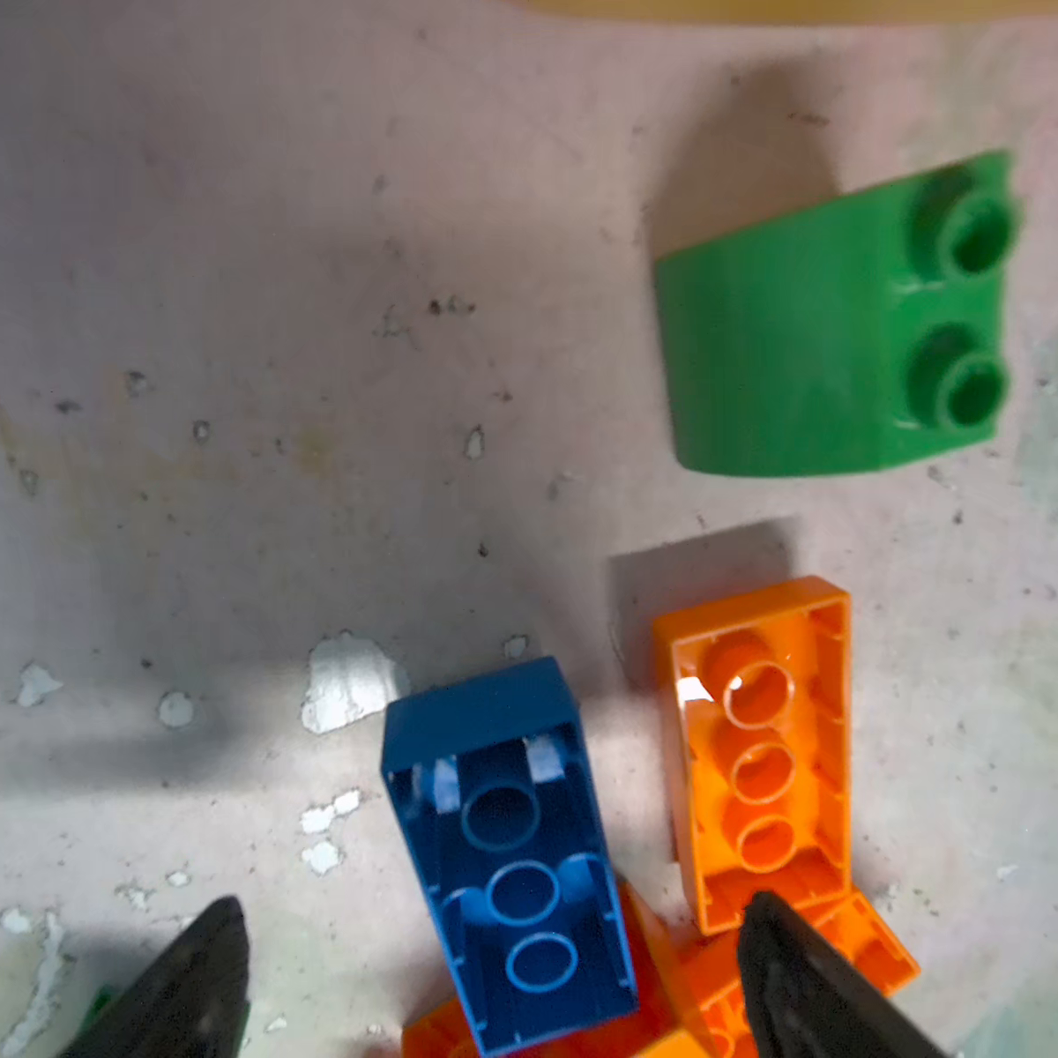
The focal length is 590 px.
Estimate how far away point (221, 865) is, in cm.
11.6
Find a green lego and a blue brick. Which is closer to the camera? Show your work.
Green lego: pixel (832, 314), depth ≈ 7.1 cm
Blue brick: pixel (486, 758), depth ≈ 9.4 cm
Depths: 7.1 < 9.4
Closer to the camera: green lego
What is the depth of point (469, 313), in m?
0.090
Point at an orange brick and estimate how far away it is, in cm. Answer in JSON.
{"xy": [756, 747], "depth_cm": 10.7}
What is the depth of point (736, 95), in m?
0.084
